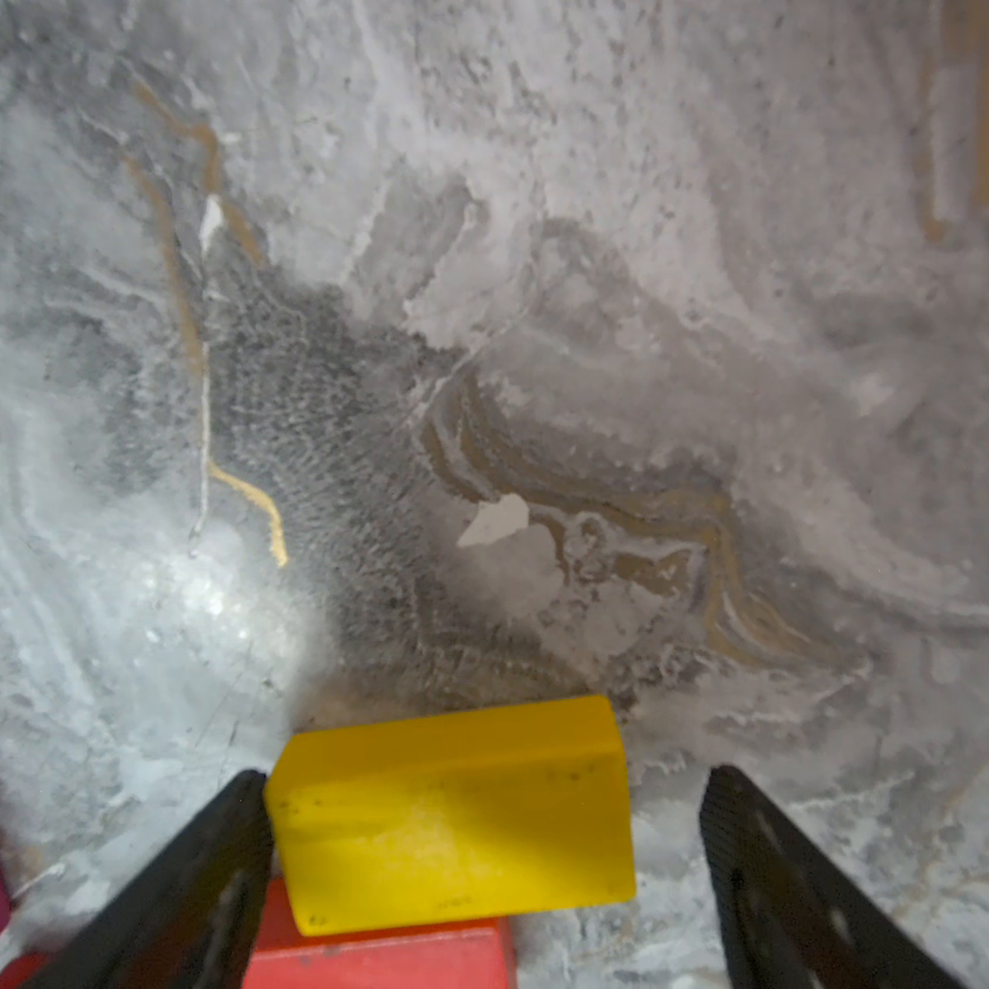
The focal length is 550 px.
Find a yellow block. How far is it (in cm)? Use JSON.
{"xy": [454, 815], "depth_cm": 8.5}
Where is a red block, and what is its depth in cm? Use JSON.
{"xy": [443, 956], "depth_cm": 9.4}
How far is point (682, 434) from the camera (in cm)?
8.9
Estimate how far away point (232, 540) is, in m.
0.094
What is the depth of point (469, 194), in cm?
8.2
